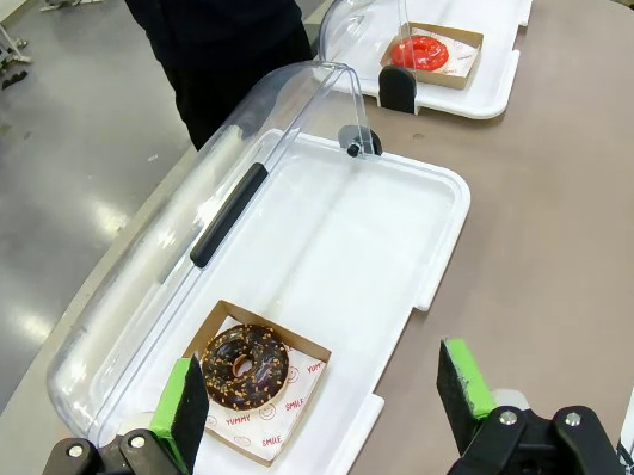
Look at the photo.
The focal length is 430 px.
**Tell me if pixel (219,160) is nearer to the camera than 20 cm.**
no

